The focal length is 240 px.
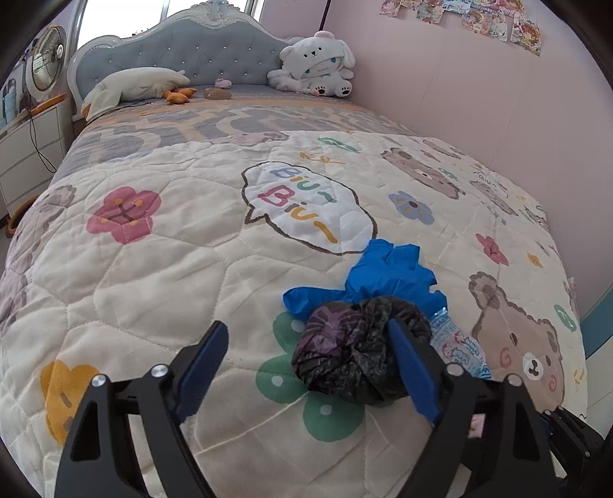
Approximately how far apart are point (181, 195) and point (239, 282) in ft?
0.423

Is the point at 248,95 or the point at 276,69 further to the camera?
the point at 276,69

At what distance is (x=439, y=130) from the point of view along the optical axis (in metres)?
1.212

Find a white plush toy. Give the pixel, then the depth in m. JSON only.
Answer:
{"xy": [318, 65], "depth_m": 1.329}

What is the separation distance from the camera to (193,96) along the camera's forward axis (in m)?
0.868

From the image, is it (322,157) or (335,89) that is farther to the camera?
(335,89)

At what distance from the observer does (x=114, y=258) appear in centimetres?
14.2

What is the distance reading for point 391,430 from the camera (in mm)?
110

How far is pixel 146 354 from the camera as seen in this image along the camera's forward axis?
0.107 metres

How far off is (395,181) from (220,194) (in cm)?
30.6

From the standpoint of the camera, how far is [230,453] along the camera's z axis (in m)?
0.085

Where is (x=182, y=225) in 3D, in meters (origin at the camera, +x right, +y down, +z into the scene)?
(-0.112, -0.032, 0.190)

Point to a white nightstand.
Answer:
(27, 153)

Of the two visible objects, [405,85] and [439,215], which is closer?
[439,215]

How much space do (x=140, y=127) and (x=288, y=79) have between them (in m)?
1.429

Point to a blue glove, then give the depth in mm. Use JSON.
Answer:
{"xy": [387, 272], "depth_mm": 175}

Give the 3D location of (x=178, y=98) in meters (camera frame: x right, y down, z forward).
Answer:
(-0.566, -0.720, 0.742)

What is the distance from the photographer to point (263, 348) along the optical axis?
136 millimetres

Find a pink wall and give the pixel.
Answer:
(498, 96)

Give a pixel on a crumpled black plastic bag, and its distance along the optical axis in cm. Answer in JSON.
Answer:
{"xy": [353, 356], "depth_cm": 10.3}

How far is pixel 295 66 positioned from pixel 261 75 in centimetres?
27.4

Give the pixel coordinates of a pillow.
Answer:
(134, 86)

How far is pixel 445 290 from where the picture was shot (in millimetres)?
209
